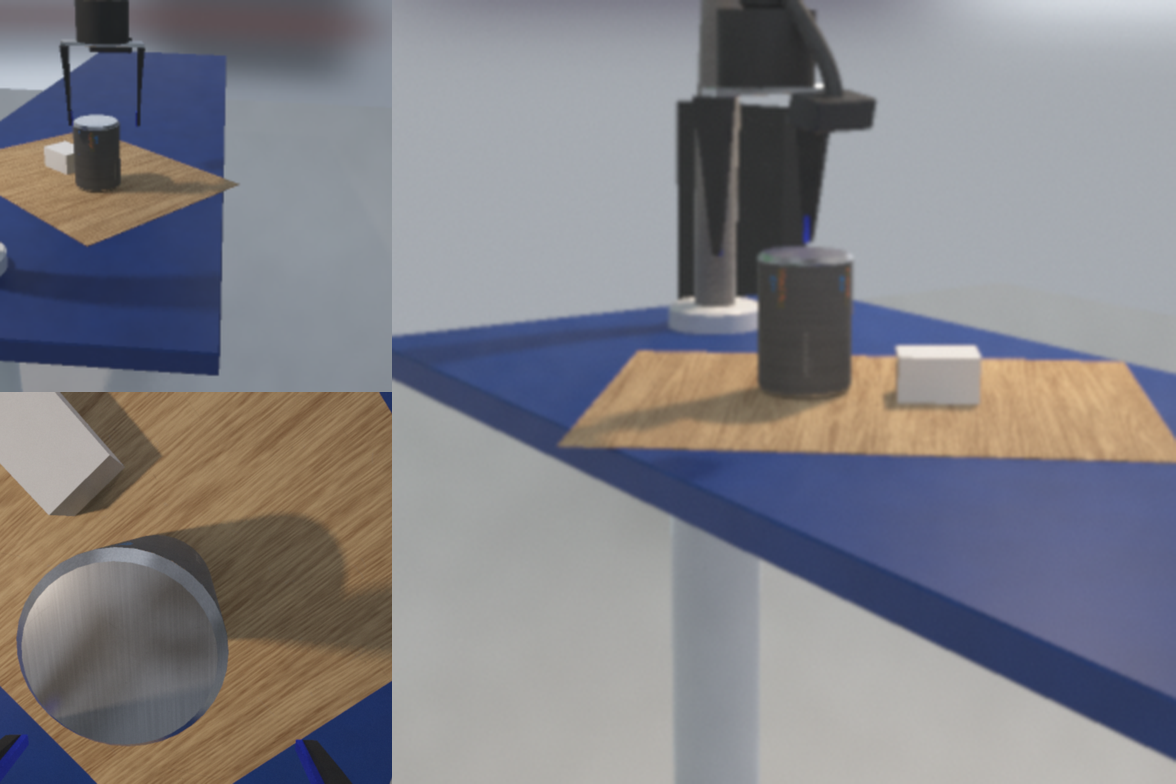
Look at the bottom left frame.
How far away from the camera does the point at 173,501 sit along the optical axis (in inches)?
7.82

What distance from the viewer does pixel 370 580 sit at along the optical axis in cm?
21.0

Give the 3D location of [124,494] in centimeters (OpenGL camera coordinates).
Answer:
(-4.6, 6.0, -19.8)

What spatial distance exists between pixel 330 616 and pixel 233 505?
0.334 feet

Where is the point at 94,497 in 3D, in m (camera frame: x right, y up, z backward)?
(-0.066, 0.059, -0.198)

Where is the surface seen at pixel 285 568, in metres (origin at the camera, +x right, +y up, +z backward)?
(0.060, 0.014, -0.208)

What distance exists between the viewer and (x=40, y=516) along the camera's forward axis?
20.1cm

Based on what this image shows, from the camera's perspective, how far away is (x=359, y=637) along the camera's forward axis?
0.715ft

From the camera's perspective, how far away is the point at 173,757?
238 millimetres

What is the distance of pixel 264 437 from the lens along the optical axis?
7.51 inches

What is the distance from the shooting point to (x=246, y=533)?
0.666ft

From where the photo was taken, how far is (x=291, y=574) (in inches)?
8.21

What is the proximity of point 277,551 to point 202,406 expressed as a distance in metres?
0.10

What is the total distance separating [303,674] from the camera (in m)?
0.22

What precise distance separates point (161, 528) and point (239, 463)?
6.4 centimetres

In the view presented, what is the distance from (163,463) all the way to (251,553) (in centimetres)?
8.0

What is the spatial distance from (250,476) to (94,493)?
99 mm

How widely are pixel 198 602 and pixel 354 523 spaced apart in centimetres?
15.2

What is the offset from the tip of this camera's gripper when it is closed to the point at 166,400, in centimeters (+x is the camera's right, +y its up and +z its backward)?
(-0.6, 16.8, -7.8)
